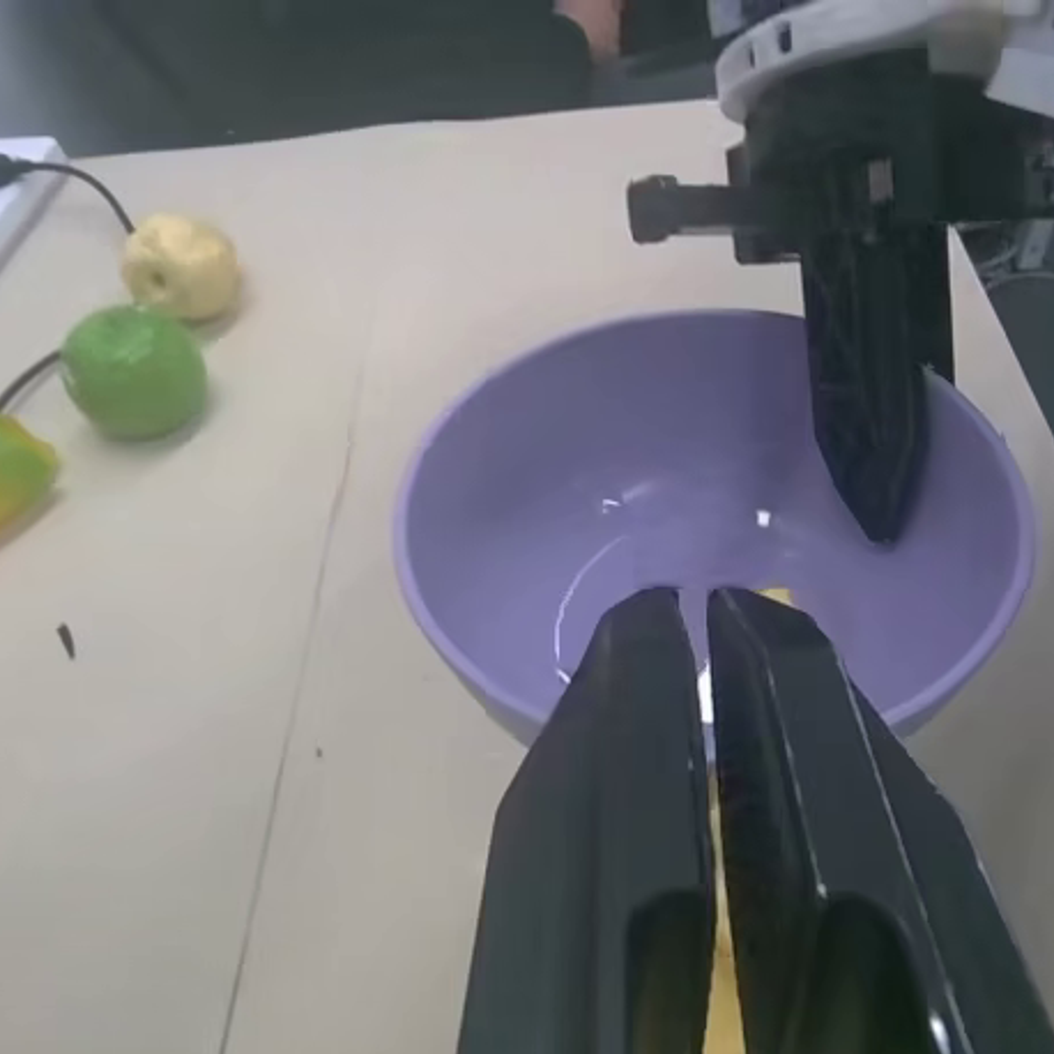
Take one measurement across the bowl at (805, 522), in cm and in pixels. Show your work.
Real span ~ 12.7 cm
Edges: (396, 528), (1031, 520)
Apparent span = sqrt((1031 - 396)**2 + (528 - 520)**2) = 635 px
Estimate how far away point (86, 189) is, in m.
0.691
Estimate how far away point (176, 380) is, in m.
0.474
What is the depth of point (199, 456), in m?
0.479
